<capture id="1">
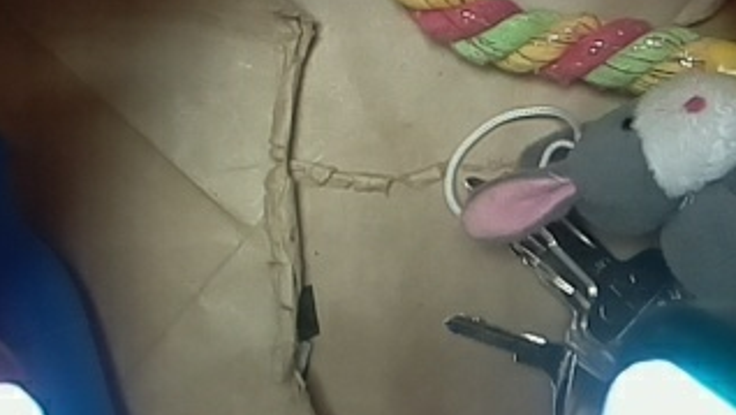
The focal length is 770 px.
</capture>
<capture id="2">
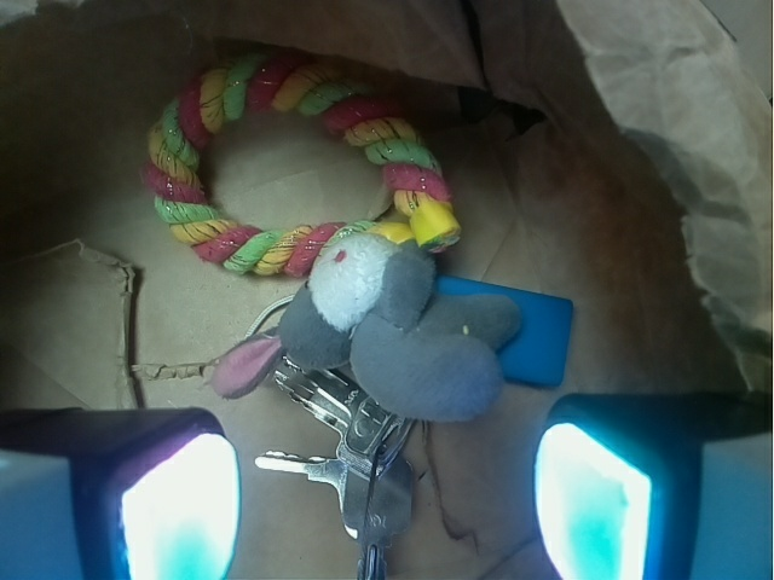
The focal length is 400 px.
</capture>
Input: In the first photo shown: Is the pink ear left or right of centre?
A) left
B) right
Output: B)
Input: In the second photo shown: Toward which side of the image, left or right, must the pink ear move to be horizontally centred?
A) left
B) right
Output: B)
